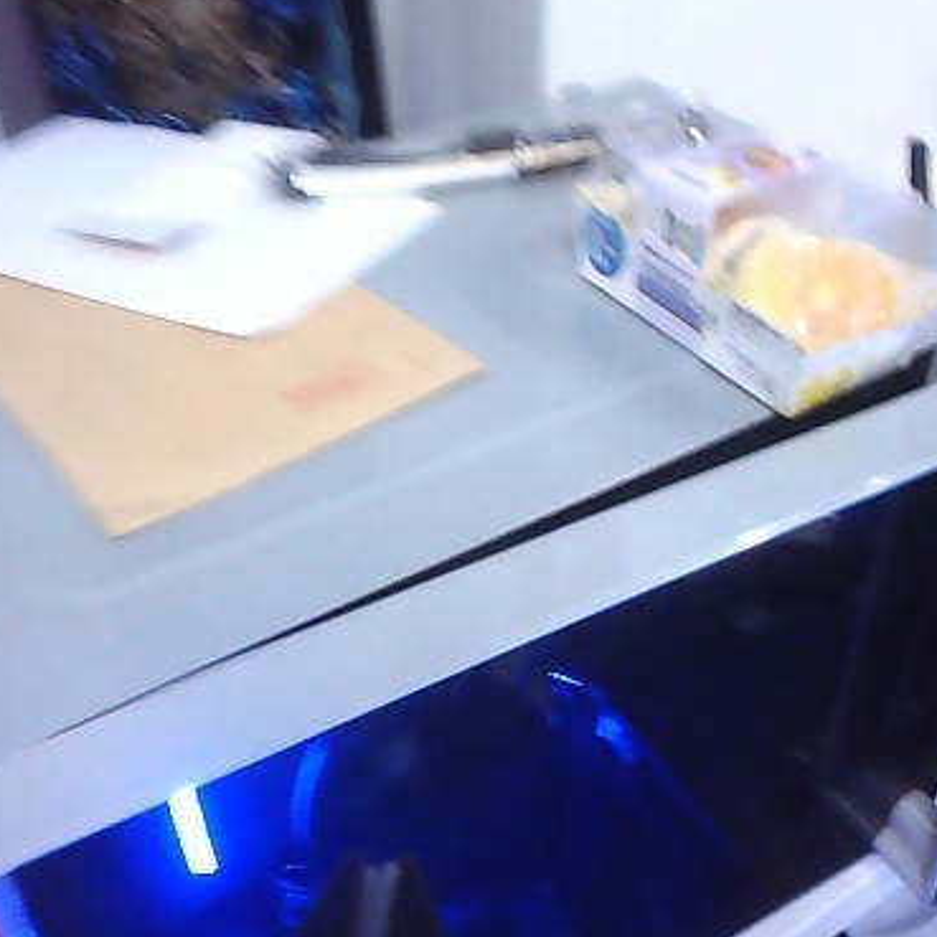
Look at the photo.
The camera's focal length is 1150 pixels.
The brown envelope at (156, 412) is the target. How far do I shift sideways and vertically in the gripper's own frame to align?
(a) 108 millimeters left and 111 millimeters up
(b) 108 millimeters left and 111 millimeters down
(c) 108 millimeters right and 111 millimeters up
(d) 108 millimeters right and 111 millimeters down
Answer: b
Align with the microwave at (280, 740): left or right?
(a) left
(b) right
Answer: a
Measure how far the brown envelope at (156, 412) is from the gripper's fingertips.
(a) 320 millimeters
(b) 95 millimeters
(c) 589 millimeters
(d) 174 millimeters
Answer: a
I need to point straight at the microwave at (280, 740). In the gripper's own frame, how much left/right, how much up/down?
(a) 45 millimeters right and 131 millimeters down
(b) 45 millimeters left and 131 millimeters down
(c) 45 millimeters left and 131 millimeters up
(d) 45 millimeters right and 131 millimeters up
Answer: b
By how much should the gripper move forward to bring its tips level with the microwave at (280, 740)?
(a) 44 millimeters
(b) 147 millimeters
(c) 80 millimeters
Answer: b
